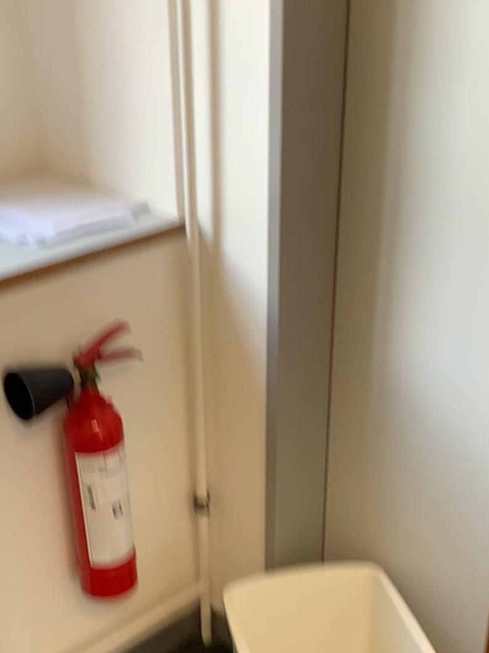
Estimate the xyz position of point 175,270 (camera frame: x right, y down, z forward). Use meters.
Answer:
(-0.13, -0.10, 1.82)

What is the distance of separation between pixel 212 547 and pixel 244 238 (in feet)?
2.43

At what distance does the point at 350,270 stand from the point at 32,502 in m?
0.70

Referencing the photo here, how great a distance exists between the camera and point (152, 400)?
1.89 metres

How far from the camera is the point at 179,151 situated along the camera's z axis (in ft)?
5.76

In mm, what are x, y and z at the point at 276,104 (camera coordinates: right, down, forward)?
(49, -342, 1559)

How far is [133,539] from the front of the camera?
1961 millimetres

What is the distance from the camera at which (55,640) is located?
1892mm

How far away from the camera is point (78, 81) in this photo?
6.19ft

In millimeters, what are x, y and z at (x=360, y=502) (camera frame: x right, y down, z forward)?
(226, 343, 1906)

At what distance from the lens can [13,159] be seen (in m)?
2.04

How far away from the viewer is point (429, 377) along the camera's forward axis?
169 cm

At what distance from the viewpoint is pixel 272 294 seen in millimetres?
1687

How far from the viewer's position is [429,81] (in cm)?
152
